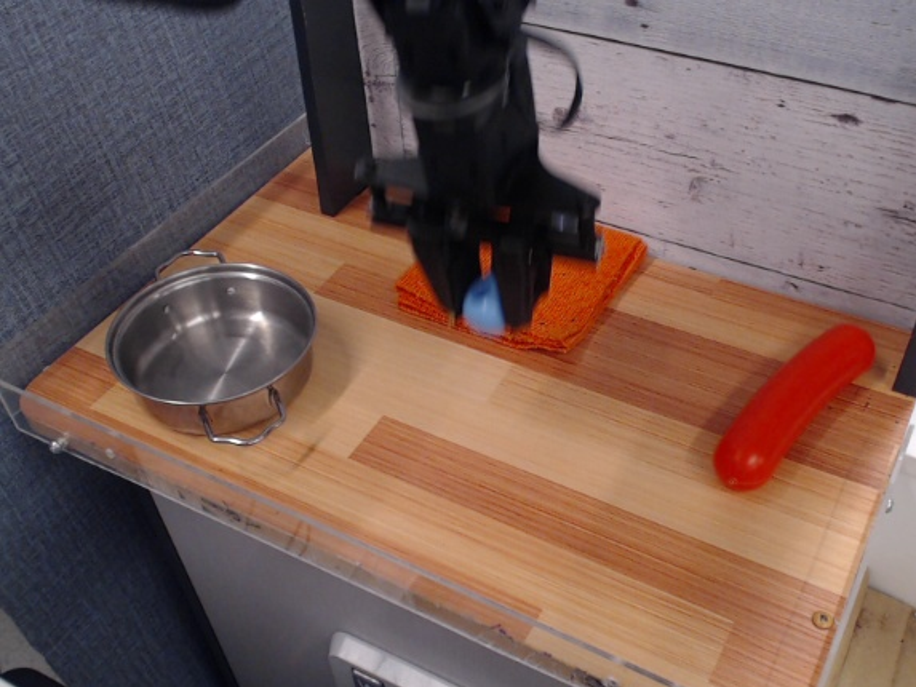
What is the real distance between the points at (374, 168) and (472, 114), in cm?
7.0
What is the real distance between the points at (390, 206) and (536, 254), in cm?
6.7
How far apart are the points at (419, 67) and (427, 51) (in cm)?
0.8
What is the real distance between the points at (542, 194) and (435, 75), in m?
0.060
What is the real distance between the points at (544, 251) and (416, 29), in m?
0.100
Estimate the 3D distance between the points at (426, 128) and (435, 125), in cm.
0.5
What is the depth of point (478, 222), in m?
0.386
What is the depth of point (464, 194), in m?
0.367
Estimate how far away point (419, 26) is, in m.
0.318
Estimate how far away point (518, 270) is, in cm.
38.2
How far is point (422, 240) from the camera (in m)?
0.392
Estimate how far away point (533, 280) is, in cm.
38.5
